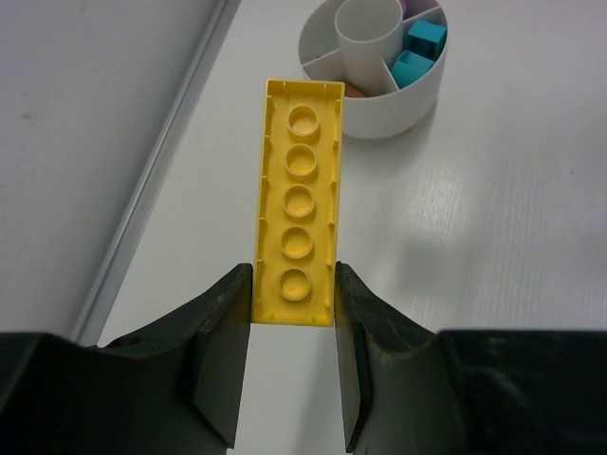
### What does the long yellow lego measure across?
1.2 in

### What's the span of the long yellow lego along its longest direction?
3.7 in

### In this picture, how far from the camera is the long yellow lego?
5.6 in

